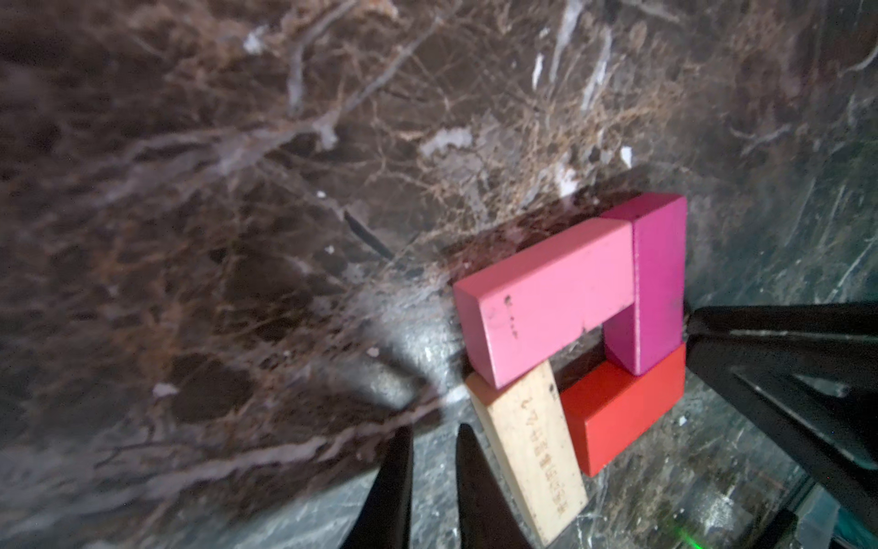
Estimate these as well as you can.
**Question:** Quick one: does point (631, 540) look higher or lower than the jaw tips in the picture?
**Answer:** Lower.

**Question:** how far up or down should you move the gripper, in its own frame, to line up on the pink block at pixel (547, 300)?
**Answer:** 3.9 centimetres up.

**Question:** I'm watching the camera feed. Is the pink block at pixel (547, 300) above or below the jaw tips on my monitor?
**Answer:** Above.

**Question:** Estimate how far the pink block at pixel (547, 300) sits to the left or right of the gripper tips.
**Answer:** 3.4 centimetres right.

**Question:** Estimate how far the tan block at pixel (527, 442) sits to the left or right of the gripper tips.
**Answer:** 3.1 centimetres right.

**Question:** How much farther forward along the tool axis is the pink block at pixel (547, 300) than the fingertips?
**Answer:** Approximately 1.4 centimetres.

